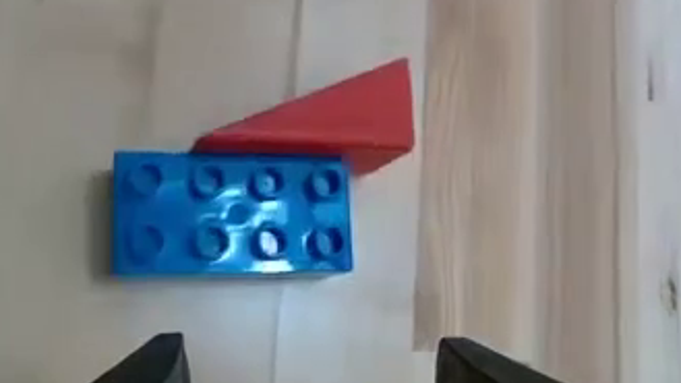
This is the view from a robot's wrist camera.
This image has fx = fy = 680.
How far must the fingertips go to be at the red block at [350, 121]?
9.1 centimeters
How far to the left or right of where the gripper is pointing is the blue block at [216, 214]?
left by 2.2 centimeters
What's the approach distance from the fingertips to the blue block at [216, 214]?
7.5 centimeters
